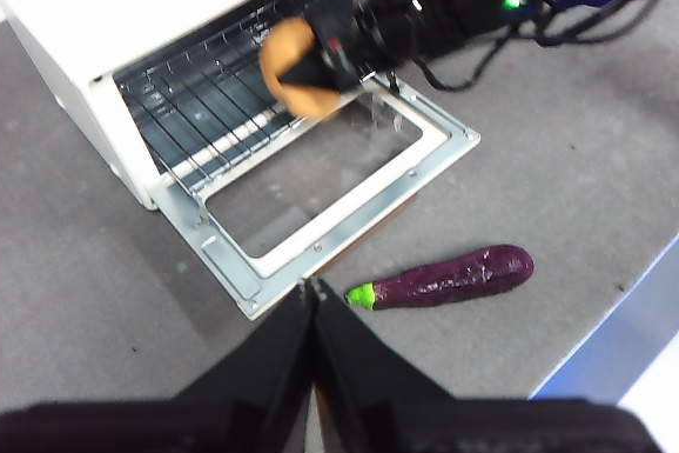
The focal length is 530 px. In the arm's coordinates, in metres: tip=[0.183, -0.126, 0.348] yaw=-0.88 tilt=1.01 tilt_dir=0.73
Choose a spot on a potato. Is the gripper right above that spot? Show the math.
Potato: at (283, 46)
Spot straight below the gripper: below the picture
Gap right in the picture ≈ -0.035 m
Gap up in the picture ≈ 0.322 m
Picture right, in the arm's axes = (cos(yaw), sin(yaw)) = (cos(-0.88), sin(-0.88)) = (0.637, -0.771)
Picture up, in the arm's axes = (-sin(yaw), cos(yaw)) = (0.771, 0.637)
Move = gap right × picture right + gap up × picture up = -0.035 × (0.637, -0.771) + 0.322 × (0.771, 0.637) = (0.226, 0.232) m
Goal = tip + move = (0.183, -0.126) + (0.226, 0.232) = (0.409, 0.106) m
Distance to move = √(0.226² + 0.232²) = 0.324 m
Lined up (within 0.02 m)? 0.324 ≥ 0.02, so no
